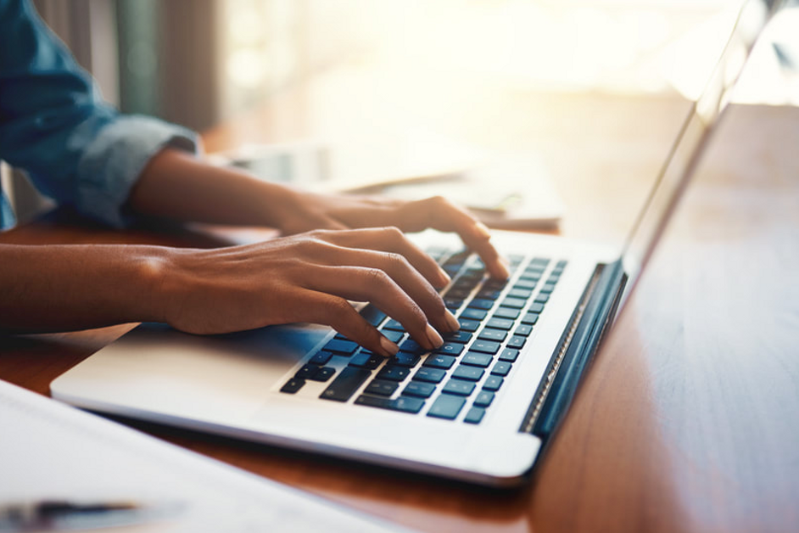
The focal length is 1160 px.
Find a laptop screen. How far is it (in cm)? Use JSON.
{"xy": [710, 103], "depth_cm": 65.5}
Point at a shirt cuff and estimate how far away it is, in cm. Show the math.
Pixel: (124, 164)
Endpoints: (79, 209), (164, 122)
Apparent span = √((164 − 79)² + (209 − 122)²) = 122 px
Physical span ≈ 8.7 cm
Depth = focal length × physical span / apparent span = 1160 × 8.7 / 122 = 82.7 cm
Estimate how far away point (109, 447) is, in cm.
46.6
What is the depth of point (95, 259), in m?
0.595
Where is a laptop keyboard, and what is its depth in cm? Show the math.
Pixel: (451, 362)
Endpoints: (282, 390), (564, 269)
Apparent span = √((564 − 282)² + (390 − 269)²) = 307 px
Physical span ≈ 14.8 cm
Depth = focal length × physical span / apparent span = 1160 × 14.8 / 307 = 55.9 cm
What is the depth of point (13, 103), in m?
0.877
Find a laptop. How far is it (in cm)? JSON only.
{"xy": [447, 385], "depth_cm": 52.8}
